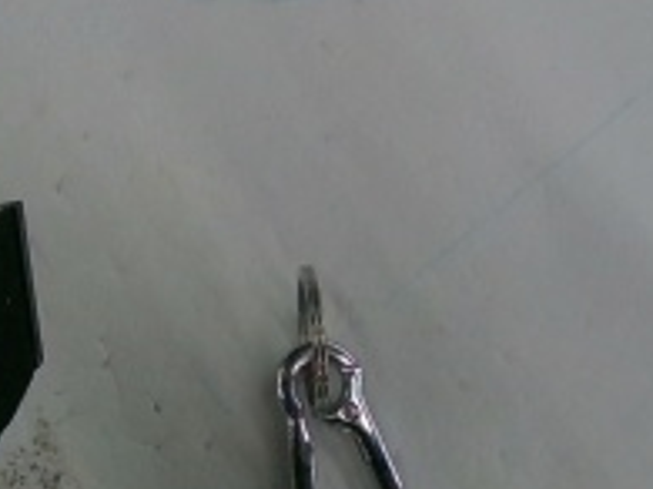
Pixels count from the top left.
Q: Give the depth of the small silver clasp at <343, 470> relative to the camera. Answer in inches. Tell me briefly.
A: About 9.6 in from the camera.
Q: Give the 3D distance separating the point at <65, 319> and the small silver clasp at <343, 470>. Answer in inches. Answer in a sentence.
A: I get 4.3 in.
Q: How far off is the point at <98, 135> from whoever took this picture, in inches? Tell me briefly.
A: 12.2 in, roughly.
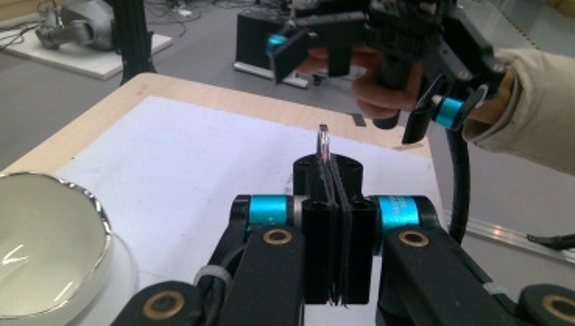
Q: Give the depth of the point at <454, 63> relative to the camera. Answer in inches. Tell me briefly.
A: About 7.7 in from the camera.
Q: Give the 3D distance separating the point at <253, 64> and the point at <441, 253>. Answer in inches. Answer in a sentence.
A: I get 85.8 in.
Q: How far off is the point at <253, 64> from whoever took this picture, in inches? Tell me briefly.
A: 84.1 in, roughly.
